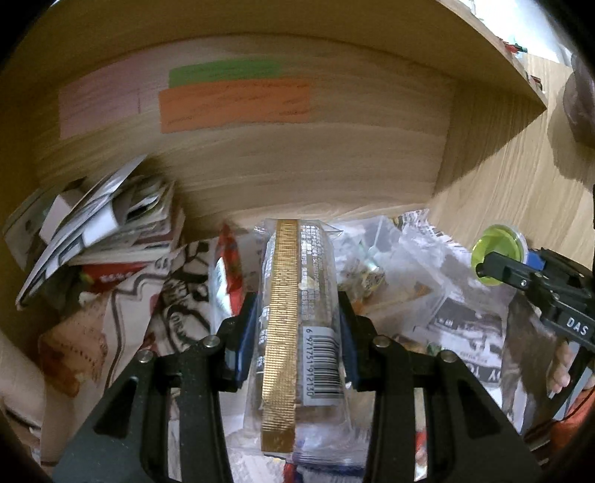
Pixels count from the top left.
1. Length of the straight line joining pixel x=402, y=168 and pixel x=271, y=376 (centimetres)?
43 centimeters
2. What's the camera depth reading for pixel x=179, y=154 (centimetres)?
27 centimeters
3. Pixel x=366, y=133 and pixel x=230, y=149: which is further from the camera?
Pixel x=366, y=133
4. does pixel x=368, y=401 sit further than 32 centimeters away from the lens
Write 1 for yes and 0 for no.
0
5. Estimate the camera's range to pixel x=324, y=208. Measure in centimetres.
40 centimeters
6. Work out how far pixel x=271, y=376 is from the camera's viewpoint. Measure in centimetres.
7 centimeters
